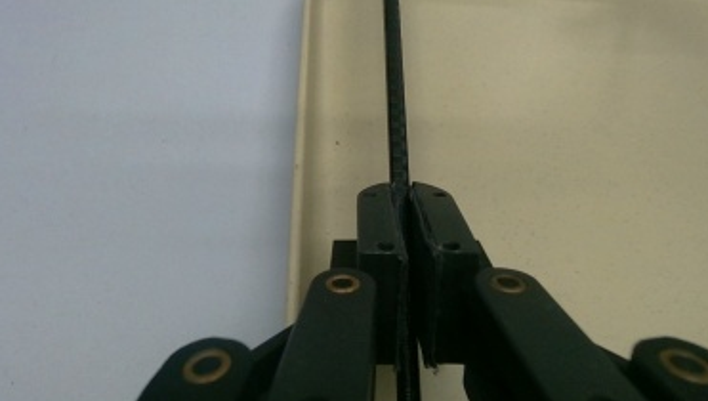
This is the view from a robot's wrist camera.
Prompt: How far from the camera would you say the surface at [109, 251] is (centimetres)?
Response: About 11.5 cm

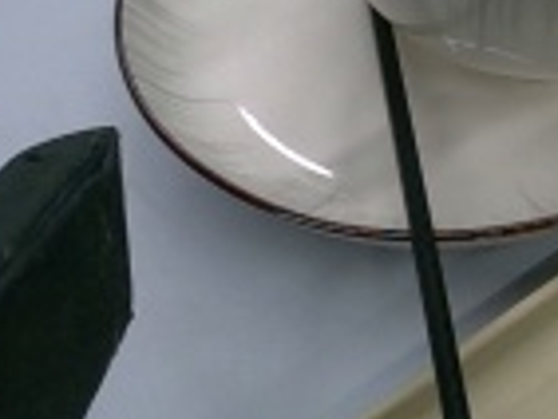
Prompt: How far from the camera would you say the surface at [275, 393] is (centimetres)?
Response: About 20.1 cm

